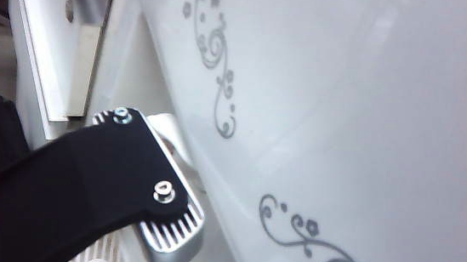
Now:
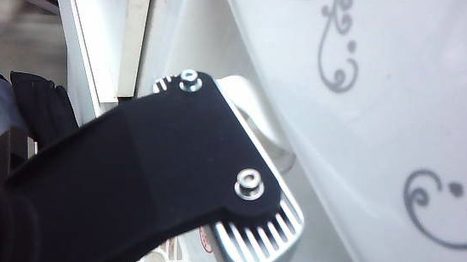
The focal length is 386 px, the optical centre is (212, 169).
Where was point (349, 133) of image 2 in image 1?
[231, 166]
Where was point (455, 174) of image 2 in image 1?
[284, 198]
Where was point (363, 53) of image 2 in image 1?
[238, 113]
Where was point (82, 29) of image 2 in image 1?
[34, 51]
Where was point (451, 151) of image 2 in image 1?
[281, 183]
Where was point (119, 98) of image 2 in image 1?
[69, 117]
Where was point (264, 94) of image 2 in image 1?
[182, 133]
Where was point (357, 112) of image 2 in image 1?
[236, 153]
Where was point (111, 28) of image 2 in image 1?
[63, 52]
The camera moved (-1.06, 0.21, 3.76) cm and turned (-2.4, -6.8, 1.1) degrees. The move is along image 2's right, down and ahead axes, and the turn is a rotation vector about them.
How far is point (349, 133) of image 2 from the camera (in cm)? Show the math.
Same point in image 1: (231, 166)
Lens distortion: small
Without the rotation = (231, 166) rotated by (2.4, 6.8, -1.1) degrees = (277, 149)
Shift in x = 277 - 349 = -72 px
Pixels from centre = 277 - 212 = 65 px
Depth = (focal length * move right - pixels from centre * move ahead) / shift = (386 * (-1.06) - 65 * 3.76) / (-72) = (-409.16 - 244.4) / (-72) = -653.56 / (-72) = 9.1 cm
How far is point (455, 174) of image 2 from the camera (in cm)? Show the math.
Same point in image 1: (284, 198)
Lens distortion: small
Without the rotation = (284, 198) rotated by (2.4, 6.8, -1.1) degrees = (333, 181)
Shift in x = 333 - 455 = -122 px
Pixels from centre = 333 - 212 = 121 px
Depth = (focal length * move right - pixels from centre * move ahead) / shift = (386 * (-1.06) - 121 * 3.76) / (-122) = (-409.16 - 454.96) / (-122) = -864.12 / (-122) = 7.1 cm
